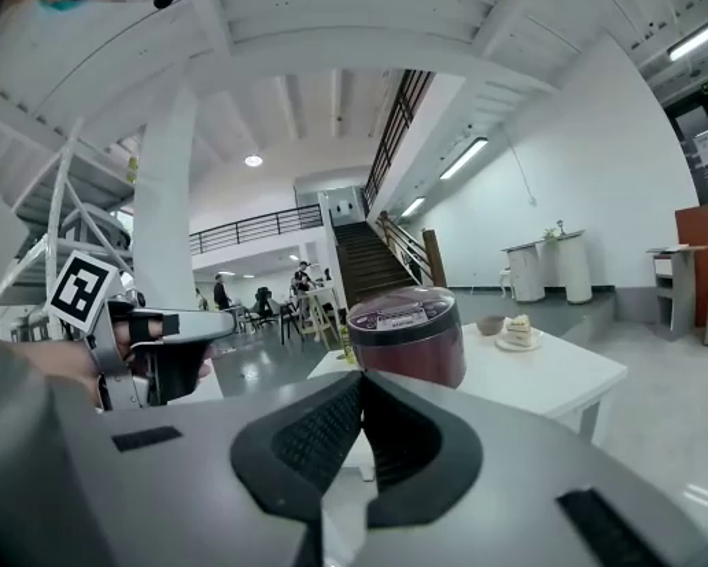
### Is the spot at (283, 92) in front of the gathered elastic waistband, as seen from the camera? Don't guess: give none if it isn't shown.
none

### closest to cam between the cooker and the spot at (251, 102)? Reply in plain English. Don't guess: give none if it isn't shown.
The cooker is closer.

